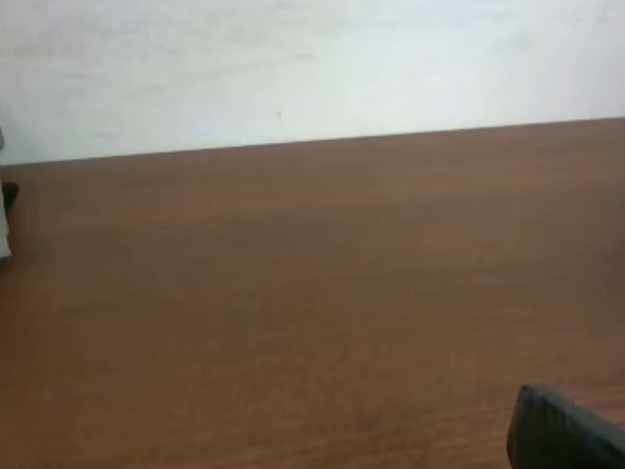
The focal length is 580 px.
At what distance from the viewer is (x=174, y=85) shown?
58.9cm

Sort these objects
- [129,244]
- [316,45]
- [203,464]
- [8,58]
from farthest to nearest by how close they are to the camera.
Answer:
[316,45], [8,58], [129,244], [203,464]

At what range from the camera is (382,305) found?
41.7cm

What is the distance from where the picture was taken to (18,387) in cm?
32.4

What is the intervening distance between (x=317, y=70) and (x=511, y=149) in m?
0.226

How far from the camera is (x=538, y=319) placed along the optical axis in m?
0.411

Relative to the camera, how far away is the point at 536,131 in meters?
0.705

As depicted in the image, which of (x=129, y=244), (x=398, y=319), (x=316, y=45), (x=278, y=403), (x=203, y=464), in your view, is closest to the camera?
(x=203, y=464)

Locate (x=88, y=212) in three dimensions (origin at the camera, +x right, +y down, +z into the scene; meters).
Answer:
(-0.204, -0.020, 0.507)

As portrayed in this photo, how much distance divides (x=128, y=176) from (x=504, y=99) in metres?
0.435

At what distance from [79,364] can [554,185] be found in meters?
0.462

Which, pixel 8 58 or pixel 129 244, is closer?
pixel 129 244

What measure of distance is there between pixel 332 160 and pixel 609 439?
553 mm

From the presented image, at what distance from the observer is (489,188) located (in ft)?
1.891

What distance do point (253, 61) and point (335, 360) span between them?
356mm

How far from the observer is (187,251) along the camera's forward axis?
18.14 inches

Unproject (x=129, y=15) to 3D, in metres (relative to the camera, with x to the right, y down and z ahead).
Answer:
(-0.178, -0.214, 0.542)

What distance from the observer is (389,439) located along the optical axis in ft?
1.043

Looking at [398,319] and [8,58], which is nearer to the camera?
[398,319]

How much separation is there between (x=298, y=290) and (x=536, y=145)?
0.377m

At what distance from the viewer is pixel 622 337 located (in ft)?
1.319

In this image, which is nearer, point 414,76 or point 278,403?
point 278,403

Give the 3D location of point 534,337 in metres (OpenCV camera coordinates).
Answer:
(0.140, 0.066, 0.397)
